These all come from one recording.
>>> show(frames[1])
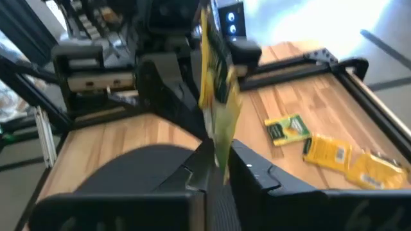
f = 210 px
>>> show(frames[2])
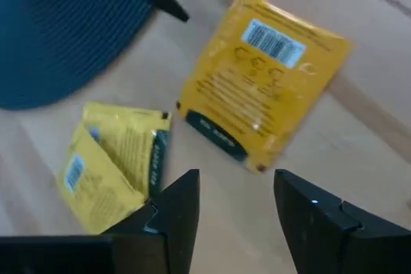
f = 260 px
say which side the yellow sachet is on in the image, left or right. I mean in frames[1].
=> right
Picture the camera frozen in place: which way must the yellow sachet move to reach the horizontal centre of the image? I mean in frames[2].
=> left
